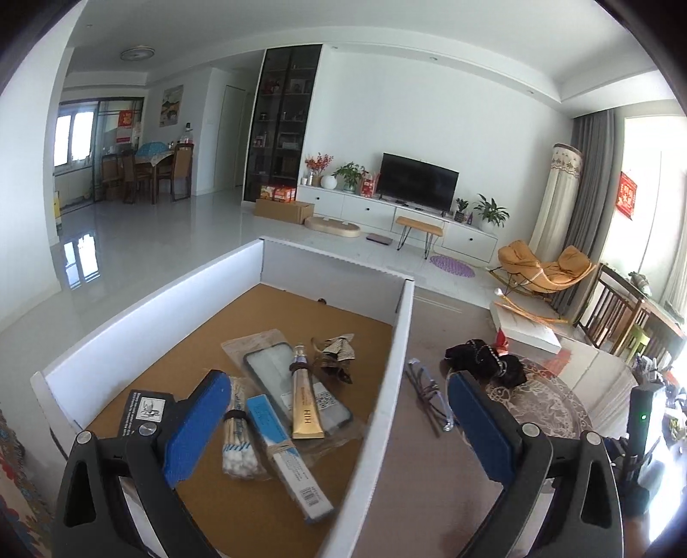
Find the distance between pixel <132, 165> and the camera. Measure in metres.
2.91
Distance from pixel <363, 74> to pixel <335, 163> (metres)?
1.26
Pixel <453, 209> is how far from pixel <460, 204> (metres)?
0.11
Which of the two, pixel <486, 437> or pixel <460, 204>, is further from the camera?
pixel <460, 204>
Quick one: depth of pixel <337, 92> (metres)?
2.53
From this vantage point, how far off is pixel <363, 74> (metres)?
2.35
Depth to pixel <335, 163>, please. Measure in metres.
2.92
camera to pixel <453, 209> distance pls
Measure in metres.
2.72
